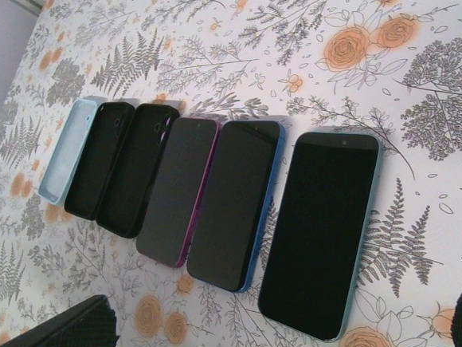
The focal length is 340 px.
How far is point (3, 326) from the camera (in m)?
0.468
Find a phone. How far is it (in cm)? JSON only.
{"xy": [331, 181], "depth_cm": 25.1}
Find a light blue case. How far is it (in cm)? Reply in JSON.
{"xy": [61, 167], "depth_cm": 48.8}
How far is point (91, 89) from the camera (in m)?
0.504
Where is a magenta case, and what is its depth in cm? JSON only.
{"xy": [160, 243], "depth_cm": 33.4}
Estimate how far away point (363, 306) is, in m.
0.227
